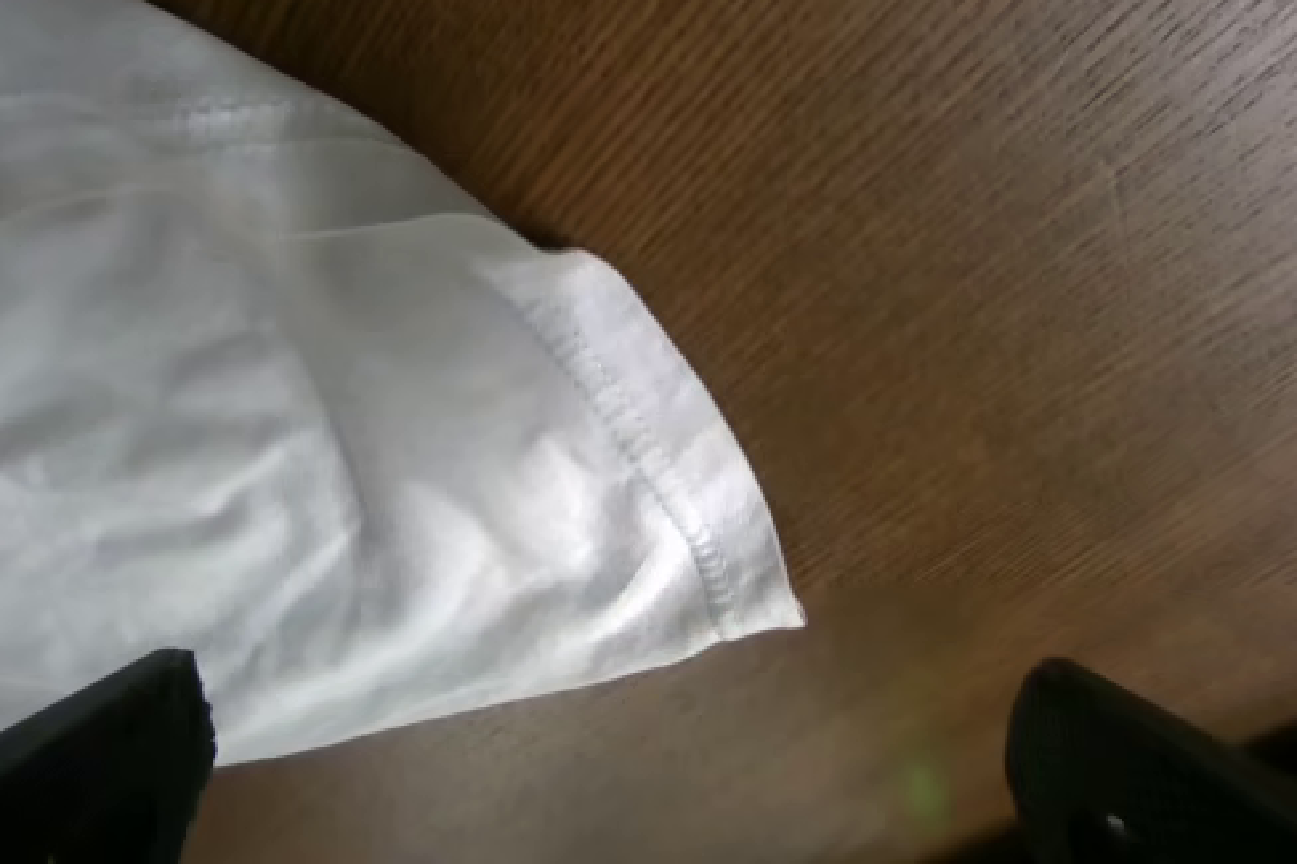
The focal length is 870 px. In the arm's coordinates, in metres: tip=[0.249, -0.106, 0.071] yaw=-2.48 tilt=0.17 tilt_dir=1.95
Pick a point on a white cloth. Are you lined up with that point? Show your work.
White cloth: pixel (128, 291)
Going straight down, the gripper lands at: (632, 325)
Offset right in the image ≈ -0.095 m
Offset up in the image ≈ 0.005 m
Image right, in the arm's axes = (cos(yaw), sin(yaw)) = (cos(-2.48), sin(-2.48)) = (-0.789, -0.614)
Image up, in the arm's axes = (-sin(yaw), cos(yaw)) = (0.614, -0.789)
Move = offset right * image right + offset up * image up = -0.095 * (-0.789, -0.614) + 0.005 * (0.614, -0.789) = (0.078, 0.054) m
New position = tip + move = (0.249, -0.106) + (0.078, 0.054) = (0.327, -0.052) m
Distance to move = sqrt(0.078^2 + 0.054^2) = 0.095 m
Lined up (within 0.02 m)? 0.095 >= 0.02, so no
